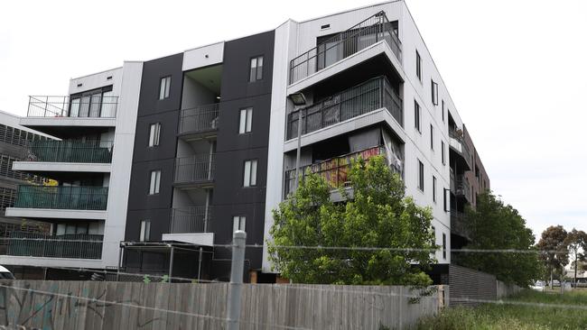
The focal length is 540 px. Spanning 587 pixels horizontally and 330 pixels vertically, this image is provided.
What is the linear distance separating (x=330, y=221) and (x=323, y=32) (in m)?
14.0

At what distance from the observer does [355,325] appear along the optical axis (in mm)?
10859

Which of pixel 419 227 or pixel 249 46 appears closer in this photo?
pixel 419 227

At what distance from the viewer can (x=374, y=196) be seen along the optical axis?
1580 centimetres

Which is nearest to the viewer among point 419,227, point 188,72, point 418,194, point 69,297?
point 69,297

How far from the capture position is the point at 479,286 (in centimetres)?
2452

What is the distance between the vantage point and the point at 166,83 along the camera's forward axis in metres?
31.4

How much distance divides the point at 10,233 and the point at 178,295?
1478 inches

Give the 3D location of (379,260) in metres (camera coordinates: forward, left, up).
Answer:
(14.65, -2.34, -2.59)

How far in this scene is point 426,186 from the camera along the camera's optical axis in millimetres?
27672

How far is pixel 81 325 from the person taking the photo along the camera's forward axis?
27.3 feet

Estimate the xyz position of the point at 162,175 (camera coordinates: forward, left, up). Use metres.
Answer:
(29.92, 7.29, -0.58)

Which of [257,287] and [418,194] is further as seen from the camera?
[418,194]

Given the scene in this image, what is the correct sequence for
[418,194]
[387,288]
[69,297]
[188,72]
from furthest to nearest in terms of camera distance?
[188,72], [418,194], [387,288], [69,297]

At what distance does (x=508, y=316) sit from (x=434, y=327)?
4.25 meters

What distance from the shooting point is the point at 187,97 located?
31.0 metres

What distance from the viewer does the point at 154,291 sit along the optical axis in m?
8.40

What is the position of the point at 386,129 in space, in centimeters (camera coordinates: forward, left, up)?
(2259, -388, 149)

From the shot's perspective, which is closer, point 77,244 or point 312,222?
point 312,222

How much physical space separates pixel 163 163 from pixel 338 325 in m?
21.6

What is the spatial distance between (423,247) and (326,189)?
370 centimetres

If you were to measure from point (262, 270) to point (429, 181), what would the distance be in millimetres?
10113

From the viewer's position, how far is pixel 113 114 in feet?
109
